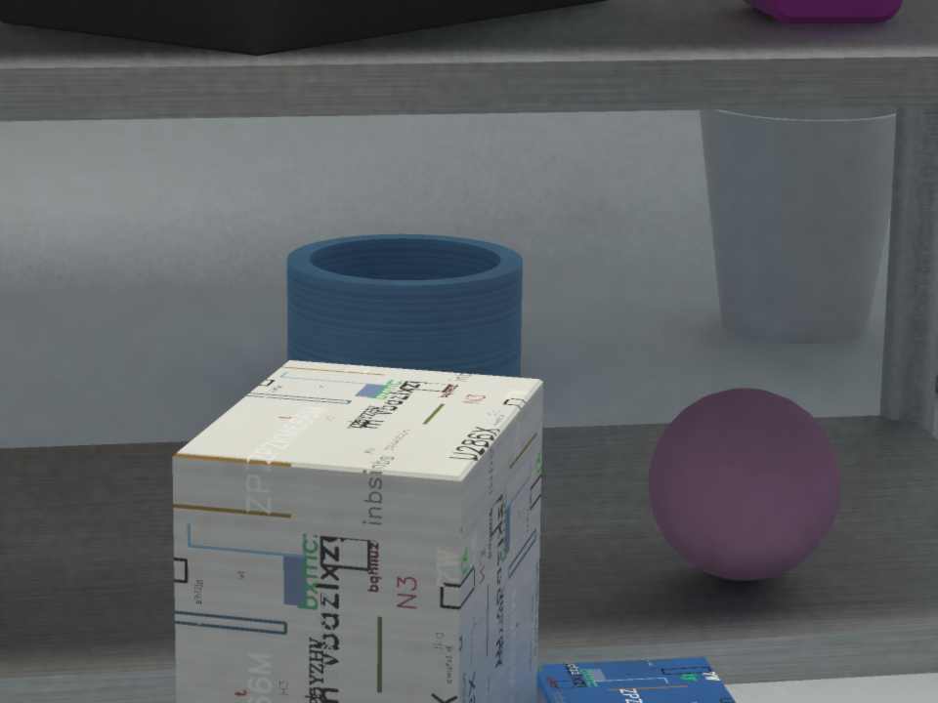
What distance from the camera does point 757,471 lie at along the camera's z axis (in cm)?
75.0

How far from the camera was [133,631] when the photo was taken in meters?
0.733

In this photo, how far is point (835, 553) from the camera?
80.6 cm

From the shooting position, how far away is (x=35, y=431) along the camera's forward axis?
96.9 cm

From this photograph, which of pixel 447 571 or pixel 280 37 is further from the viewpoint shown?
pixel 280 37

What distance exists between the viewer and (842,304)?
1107 mm

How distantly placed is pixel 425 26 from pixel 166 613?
0.595ft

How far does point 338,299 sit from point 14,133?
0.628 metres

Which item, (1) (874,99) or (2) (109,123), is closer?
(1) (874,99)

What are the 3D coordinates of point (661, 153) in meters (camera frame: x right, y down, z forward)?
(0.113, -0.116, 1.541)

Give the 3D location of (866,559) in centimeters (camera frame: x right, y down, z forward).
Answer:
(12.1, 6.3, 80.0)

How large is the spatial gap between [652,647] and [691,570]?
0.064 metres

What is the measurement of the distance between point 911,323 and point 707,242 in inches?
14.52

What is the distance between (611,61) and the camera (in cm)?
68.5

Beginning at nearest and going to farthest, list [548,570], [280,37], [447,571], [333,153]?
[447,571], [280,37], [548,570], [333,153]

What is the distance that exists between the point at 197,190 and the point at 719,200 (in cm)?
39.6

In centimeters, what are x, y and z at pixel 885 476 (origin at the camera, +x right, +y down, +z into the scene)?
(14.0, 4.2, 88.3)

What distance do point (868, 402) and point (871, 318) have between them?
13.9cm

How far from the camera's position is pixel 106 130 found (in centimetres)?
159.3

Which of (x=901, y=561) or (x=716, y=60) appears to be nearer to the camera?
(x=716, y=60)

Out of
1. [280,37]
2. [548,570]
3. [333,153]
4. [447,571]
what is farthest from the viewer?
[333,153]

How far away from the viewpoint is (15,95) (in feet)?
2.165

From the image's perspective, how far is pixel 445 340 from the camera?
3.288ft
